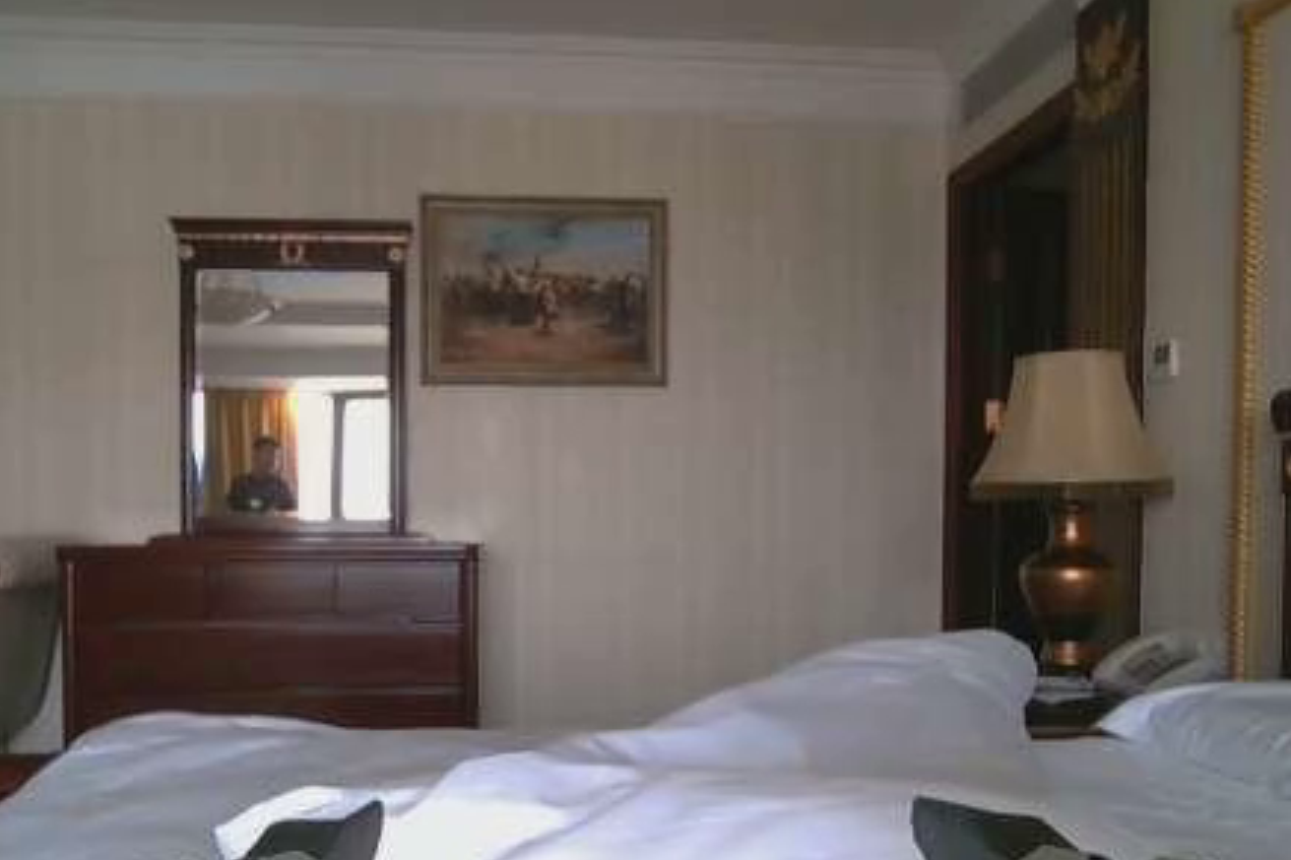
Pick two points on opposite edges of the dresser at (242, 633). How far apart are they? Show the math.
Physical size ≈ 111.6 cm
Endpoints: (62, 640), (473, 625)
Size in pixels = √((473 - 62)² + (640 - 625)²) = 411 px
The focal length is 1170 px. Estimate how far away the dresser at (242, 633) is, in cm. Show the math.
Distance = focal length × physical size / size in pixels = 1170 × 111.6 / 411 = 317.7 cm
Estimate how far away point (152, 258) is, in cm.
360.3
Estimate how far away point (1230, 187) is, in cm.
236.6
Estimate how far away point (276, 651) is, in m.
3.21
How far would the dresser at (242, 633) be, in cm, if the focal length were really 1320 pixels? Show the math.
Distance = focal length × physical size / size in pixels = 1320 × 111.6 / 411 = 358.4 cm
